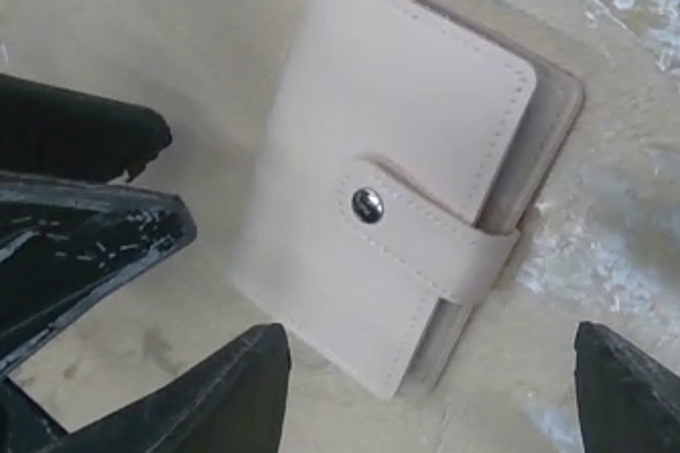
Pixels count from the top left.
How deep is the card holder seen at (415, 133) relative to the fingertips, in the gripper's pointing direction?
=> About 0.068m
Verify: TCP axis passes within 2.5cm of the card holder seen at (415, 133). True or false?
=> True
